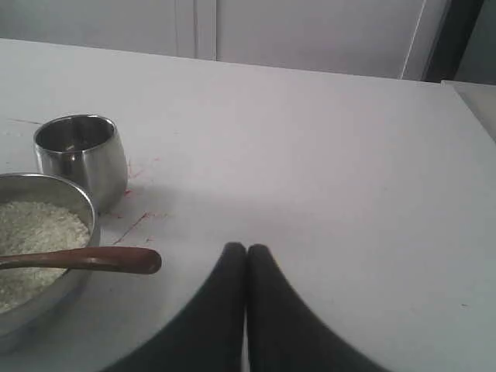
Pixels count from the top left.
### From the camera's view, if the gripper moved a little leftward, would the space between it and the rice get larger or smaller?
smaller

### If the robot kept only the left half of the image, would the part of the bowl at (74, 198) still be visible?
yes

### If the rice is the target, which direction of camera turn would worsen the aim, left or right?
right

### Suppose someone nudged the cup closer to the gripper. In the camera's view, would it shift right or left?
right

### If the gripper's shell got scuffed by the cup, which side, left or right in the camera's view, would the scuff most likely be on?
left

